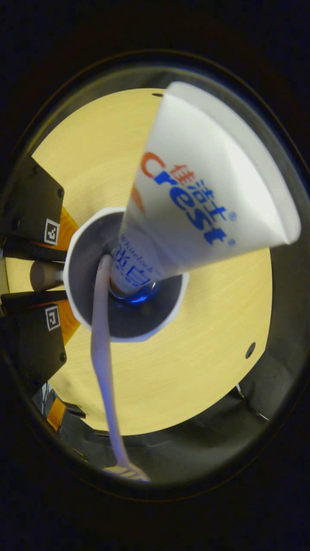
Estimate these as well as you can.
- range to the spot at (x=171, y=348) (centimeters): 26
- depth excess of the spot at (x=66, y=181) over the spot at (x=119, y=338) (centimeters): 10
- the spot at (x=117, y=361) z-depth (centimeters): 23
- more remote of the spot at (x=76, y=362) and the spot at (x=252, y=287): spot at (x=252, y=287)
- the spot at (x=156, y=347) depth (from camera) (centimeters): 25
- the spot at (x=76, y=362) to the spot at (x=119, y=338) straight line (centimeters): 26
